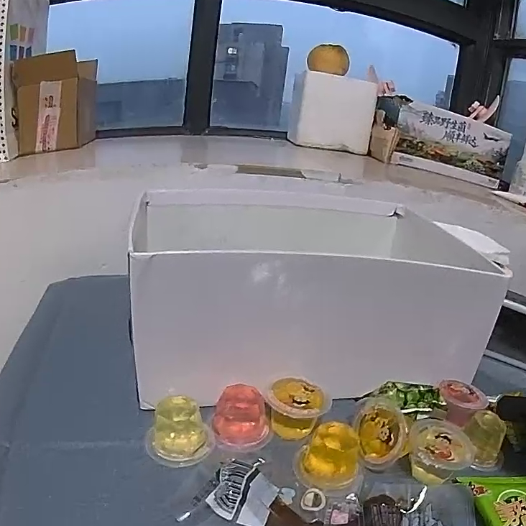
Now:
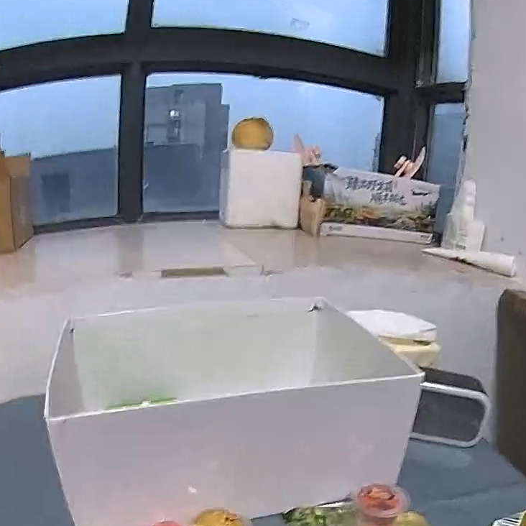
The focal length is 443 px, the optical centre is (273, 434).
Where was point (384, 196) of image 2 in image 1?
[456, 135]
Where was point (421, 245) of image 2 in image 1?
[488, 188]
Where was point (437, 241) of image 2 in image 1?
[504, 188]
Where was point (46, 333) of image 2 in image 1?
[111, 217]
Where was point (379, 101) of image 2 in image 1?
[456, 48]
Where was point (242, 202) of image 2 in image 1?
[314, 122]
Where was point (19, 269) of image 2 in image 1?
[83, 160]
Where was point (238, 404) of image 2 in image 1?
[335, 266]
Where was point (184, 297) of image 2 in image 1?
[258, 194]
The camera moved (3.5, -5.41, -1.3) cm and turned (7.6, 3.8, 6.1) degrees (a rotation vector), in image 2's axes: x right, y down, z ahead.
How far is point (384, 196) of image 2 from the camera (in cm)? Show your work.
In image 1: (456, 135)
Lens distortion: too large to triangulate
Estimated depth ≈ 85.5 cm
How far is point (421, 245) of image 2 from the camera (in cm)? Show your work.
In image 1: (488, 188)
Lens distortion: too large to triangulate
Estimated depth ≈ 91.4 cm
